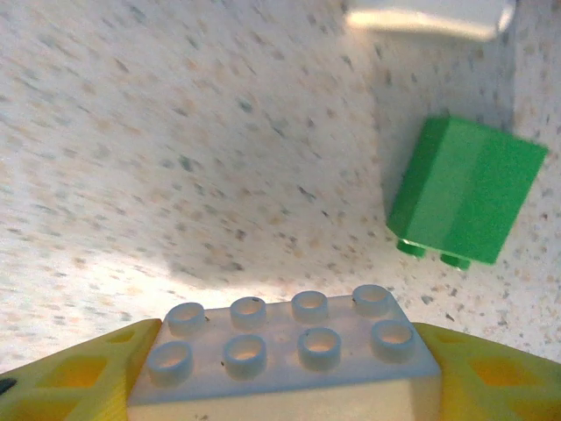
the pale eight-stud brick near x=289, y=351 vs the green brick near x=465, y=189 farther: The green brick
pixel x=248, y=246 vs pixel x=142, y=329 farther: Pixel x=248, y=246
depth at pixel x=176, y=193: 11.3 cm
